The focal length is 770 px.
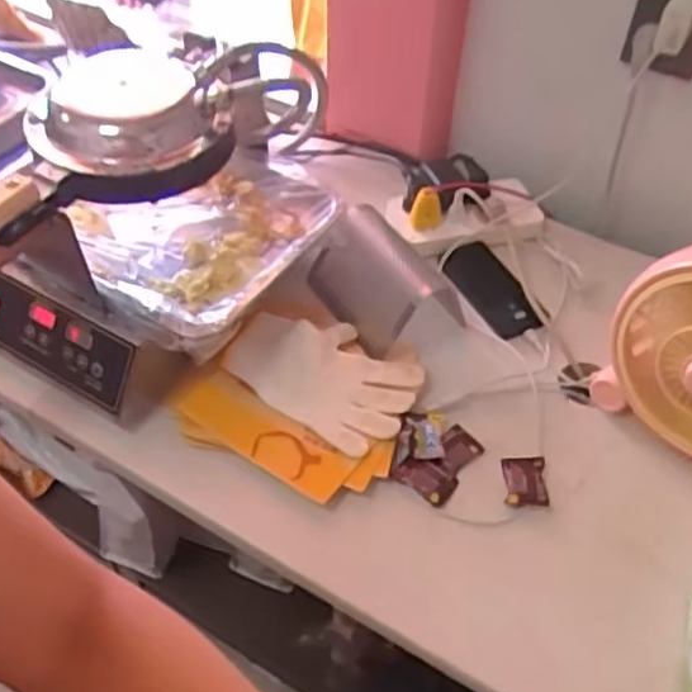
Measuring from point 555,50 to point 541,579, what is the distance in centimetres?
90.5

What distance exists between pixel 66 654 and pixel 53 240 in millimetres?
526

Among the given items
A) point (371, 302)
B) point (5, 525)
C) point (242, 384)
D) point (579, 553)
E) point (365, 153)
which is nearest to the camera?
point (5, 525)

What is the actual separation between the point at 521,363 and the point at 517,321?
0.074 m

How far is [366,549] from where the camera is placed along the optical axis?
0.709 metres

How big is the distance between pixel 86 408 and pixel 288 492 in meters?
0.234

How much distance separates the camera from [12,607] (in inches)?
13.66

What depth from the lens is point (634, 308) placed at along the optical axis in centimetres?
75.2

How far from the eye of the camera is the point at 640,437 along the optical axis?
30.78 inches

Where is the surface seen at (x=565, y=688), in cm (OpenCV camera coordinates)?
(18.1, 28.3, 62.8)

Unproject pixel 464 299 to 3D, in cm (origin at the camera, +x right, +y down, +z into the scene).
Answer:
(14.1, -5.5, 92.5)

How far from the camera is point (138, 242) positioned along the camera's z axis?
81.9cm

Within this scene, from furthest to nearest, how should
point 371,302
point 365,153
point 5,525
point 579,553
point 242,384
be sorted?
point 365,153 > point 371,302 > point 242,384 > point 579,553 > point 5,525

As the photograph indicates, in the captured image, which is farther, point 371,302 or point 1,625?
point 371,302

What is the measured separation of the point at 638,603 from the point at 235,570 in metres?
0.599

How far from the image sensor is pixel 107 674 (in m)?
0.350

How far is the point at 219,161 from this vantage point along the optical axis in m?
0.714

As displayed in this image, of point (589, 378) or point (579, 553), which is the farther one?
point (589, 378)

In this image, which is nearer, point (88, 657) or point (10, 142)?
point (88, 657)

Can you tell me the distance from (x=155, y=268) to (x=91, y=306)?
0.251 ft

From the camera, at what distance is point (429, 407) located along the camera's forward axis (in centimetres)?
81.2

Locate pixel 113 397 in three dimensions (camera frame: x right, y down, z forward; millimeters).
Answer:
(-229, 50, 751)

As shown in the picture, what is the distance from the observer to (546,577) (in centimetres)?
70.7
